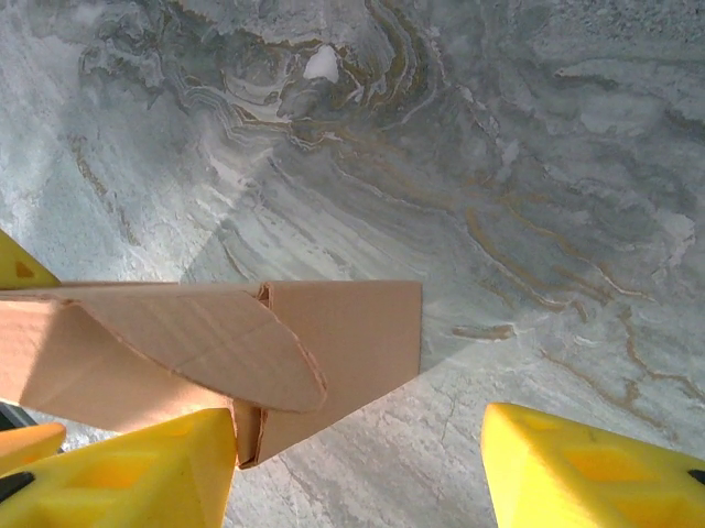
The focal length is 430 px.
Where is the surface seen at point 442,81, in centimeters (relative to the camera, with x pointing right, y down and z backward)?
(3.8, -7.8, -18.2)

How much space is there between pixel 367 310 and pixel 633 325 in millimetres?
91

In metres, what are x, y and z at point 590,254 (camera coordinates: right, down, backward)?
(0.085, -0.004, -0.153)

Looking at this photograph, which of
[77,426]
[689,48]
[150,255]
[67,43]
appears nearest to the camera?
[689,48]

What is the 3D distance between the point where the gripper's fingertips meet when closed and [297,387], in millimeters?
17

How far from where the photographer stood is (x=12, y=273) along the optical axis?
5.30 inches

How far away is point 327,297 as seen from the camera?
0.122m

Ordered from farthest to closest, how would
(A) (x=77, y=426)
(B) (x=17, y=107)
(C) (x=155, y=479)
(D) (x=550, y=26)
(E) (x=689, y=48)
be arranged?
(B) (x=17, y=107), (A) (x=77, y=426), (D) (x=550, y=26), (E) (x=689, y=48), (C) (x=155, y=479)

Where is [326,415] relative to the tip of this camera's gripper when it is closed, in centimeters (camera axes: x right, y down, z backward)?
(-0.9, 0.8, -3.1)

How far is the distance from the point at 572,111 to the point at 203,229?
19.4 centimetres

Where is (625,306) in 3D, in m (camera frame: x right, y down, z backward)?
(0.094, 0.014, -0.147)

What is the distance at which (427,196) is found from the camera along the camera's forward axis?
0.602 feet

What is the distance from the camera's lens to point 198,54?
257 millimetres

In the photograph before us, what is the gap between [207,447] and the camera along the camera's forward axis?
0.079 m

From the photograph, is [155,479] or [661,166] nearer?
[155,479]

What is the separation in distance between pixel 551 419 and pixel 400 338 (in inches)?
3.39

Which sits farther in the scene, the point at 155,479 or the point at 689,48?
the point at 689,48

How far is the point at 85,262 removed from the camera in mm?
306

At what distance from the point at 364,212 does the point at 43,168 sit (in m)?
0.293

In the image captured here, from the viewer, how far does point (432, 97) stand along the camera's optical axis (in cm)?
18.4

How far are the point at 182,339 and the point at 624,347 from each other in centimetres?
14.2

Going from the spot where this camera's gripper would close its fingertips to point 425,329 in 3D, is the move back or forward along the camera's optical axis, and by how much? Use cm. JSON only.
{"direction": "forward", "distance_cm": 8.8}

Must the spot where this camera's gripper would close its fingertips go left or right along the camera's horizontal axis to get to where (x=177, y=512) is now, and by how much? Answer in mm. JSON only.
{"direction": "left", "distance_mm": 29}

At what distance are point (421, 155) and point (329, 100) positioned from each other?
0.058 metres

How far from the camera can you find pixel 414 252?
0.185m

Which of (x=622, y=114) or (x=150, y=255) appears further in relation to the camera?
(x=150, y=255)

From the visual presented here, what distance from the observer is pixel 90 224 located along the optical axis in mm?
304
